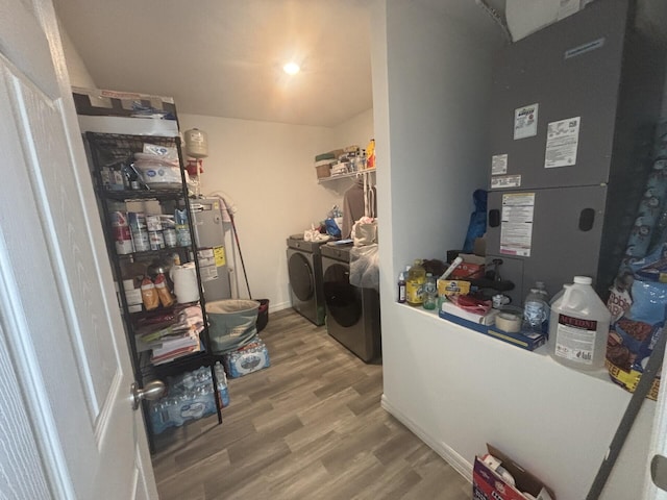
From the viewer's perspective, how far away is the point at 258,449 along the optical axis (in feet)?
5.20

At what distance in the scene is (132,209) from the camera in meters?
2.08

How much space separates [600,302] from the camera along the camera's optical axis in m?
0.90

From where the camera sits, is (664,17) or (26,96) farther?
(664,17)

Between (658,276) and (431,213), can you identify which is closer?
(658,276)

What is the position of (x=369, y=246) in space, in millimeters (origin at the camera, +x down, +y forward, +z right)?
(-30, 2205, 296)

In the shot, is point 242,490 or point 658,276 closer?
point 658,276

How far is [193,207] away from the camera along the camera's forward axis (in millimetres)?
2416

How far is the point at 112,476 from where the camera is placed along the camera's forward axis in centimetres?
51

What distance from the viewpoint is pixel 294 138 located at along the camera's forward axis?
11.2ft

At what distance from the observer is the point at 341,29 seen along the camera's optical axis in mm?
1601

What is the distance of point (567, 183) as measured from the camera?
41.6 inches

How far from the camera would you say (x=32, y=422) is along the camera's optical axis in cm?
32

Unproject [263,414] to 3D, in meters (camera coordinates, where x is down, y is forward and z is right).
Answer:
(1.14, 1.86, -0.49)

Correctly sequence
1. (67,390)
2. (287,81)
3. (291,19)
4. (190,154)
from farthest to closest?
(190,154), (287,81), (291,19), (67,390)

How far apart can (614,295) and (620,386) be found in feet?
1.05

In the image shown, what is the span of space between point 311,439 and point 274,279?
6.97 ft

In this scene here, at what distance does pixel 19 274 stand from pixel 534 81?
63.4 inches

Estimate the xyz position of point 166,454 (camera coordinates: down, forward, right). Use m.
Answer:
(1.22, 1.60, -1.00)

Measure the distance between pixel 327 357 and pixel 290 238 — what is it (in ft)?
5.13

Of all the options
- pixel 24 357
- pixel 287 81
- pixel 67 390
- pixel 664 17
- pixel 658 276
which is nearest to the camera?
pixel 24 357

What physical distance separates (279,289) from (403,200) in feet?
8.01

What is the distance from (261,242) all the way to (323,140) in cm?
161
